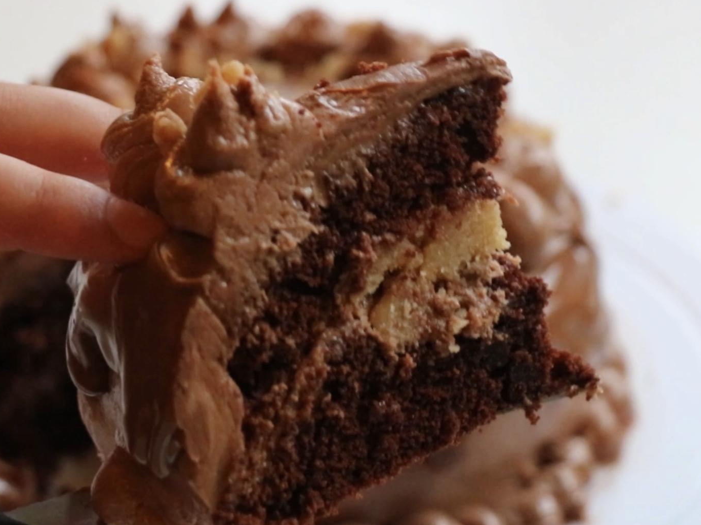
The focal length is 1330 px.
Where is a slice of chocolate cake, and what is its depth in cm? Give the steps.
Pixel: (301, 295)
Endpoints: (107, 519), (504, 66)
Span in pixels = sqrt((504 - 107)^2 + (519 - 66)^2) = 602 px
True span: about 10.4 cm
Depth = focal length * true span / span in pixels = 1330 * 10.4 / 602 = 23.0 cm
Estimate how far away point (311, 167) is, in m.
0.222
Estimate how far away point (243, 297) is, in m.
0.219
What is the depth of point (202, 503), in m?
0.223
